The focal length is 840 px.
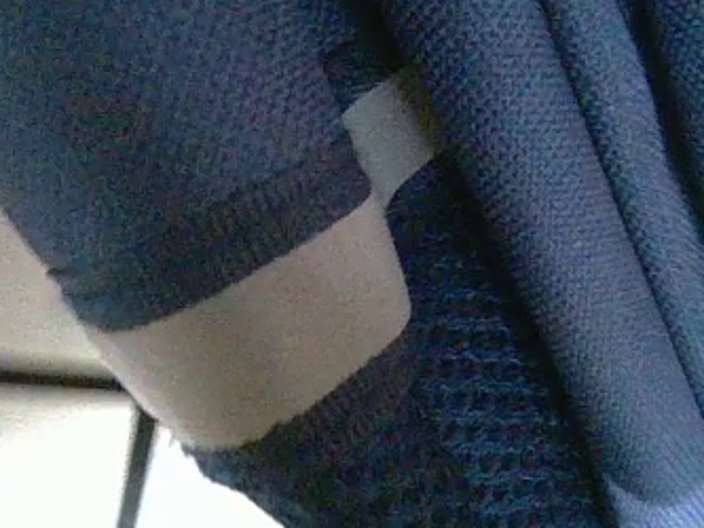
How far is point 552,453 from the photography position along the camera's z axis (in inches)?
3.80

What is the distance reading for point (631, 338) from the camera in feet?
0.301

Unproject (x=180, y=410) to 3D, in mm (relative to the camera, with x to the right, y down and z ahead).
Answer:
(-13, 11, 66)

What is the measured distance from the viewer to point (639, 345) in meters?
0.092

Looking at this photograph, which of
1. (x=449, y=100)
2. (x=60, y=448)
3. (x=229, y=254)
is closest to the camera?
(x=229, y=254)

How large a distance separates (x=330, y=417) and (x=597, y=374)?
0.039 m

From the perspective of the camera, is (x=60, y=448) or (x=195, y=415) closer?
(x=195, y=415)

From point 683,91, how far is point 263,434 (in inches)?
2.45

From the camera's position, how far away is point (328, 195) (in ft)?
0.214

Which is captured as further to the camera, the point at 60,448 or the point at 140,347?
the point at 60,448

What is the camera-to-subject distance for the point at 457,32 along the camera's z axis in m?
0.080

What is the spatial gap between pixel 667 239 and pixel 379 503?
4.8cm

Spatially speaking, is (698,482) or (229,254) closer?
(229,254)

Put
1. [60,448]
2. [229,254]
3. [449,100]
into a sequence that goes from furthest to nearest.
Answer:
1. [60,448]
2. [449,100]
3. [229,254]

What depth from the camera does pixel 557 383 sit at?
0.097m

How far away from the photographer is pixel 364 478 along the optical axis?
68 mm

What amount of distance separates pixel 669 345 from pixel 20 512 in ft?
0.277

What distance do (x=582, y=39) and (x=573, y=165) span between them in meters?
0.013

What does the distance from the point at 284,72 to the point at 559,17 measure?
0.035 m

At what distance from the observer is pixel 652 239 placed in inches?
3.66

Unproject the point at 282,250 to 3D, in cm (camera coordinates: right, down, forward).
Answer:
(-0.5, -0.1, 6.4)

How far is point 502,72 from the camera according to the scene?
0.081 metres

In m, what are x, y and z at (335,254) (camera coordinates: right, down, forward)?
(-0.001, -0.001, 0.066)
